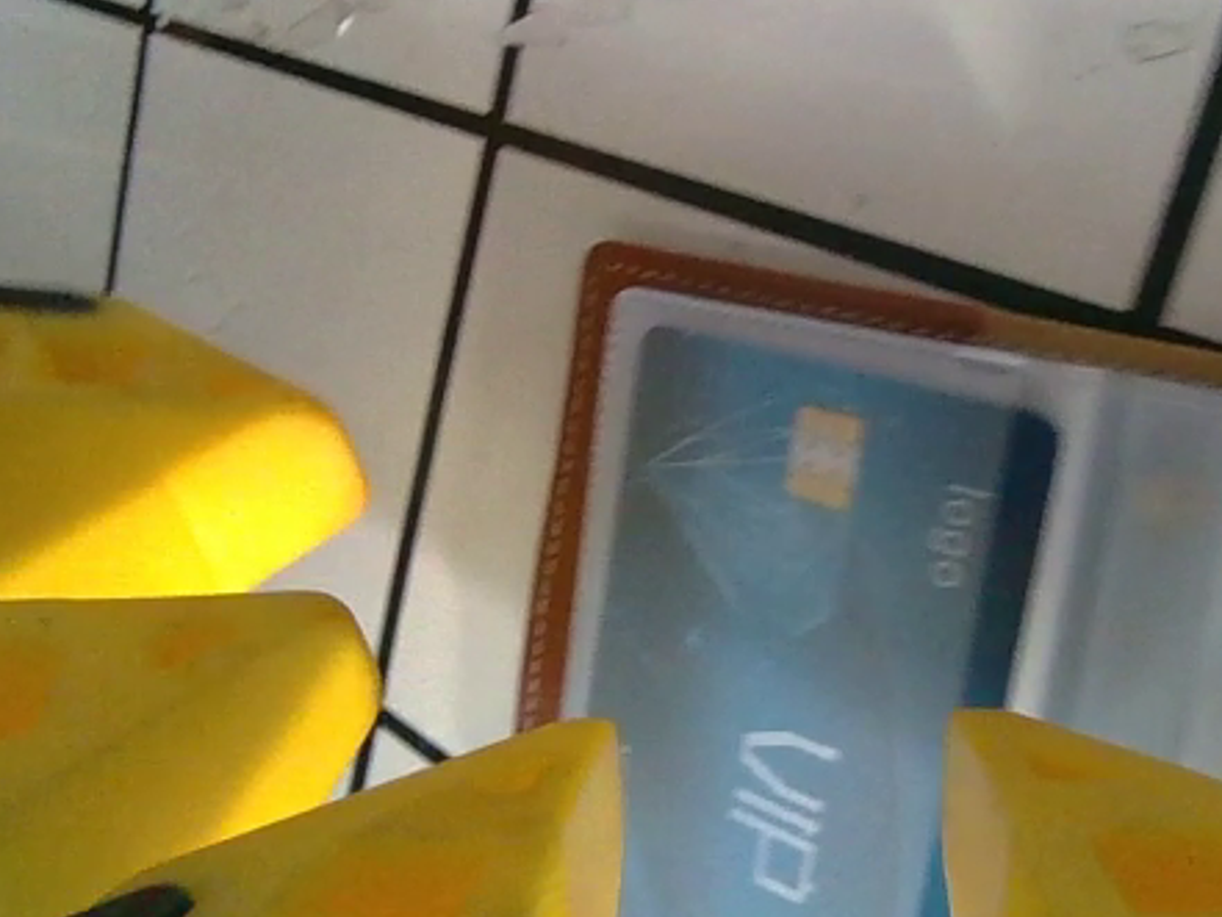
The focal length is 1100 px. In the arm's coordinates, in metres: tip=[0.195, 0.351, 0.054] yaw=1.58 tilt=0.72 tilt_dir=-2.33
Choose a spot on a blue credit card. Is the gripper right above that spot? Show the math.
Blue credit card: pixel (824, 530)
Where the gripper would land: (934, 682)
Gap right in the image ~ -0.013 m
Gap up in the image ~ 0.016 m
Image right, in the arm's axes = (cos(yaw), sin(yaw)) = (cos(1.58), sin(1.58)) = (-0.009, 1.000)
Image up, in the arm's axes = (-sin(yaw), cos(yaw)) = (-1.000, -0.009)
Move = gap right * image right + gap up * image up = -0.013 * (-0.009, 1.000) + 0.016 * (-1.000, -0.009) = (-0.016, -0.013) m
Goal = tip + move = (0.195, 0.351) + (-0.016, -0.013) = (0.179, 0.338) m
Length of the move = sqrt((-0.016)**2 + (-0.013)**2) = 0.021 m
Lined up (within 0.02 m)? 0.021 >= 0.02, so no
